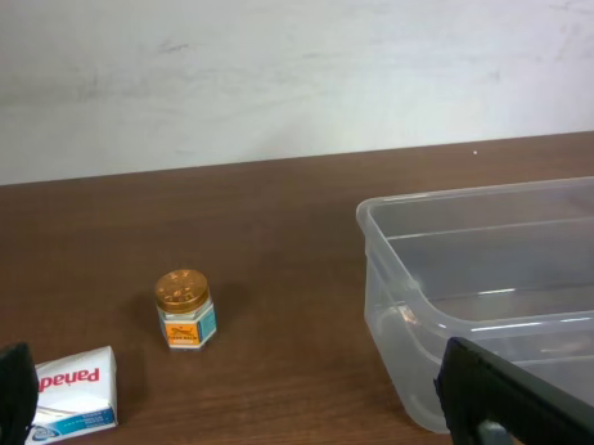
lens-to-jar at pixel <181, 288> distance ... 11.8 inches
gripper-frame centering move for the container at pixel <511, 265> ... right by 8.3 inches; down by 4.2 inches
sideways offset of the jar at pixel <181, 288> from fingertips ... left by 1.7 inches
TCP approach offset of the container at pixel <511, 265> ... 8.0 inches
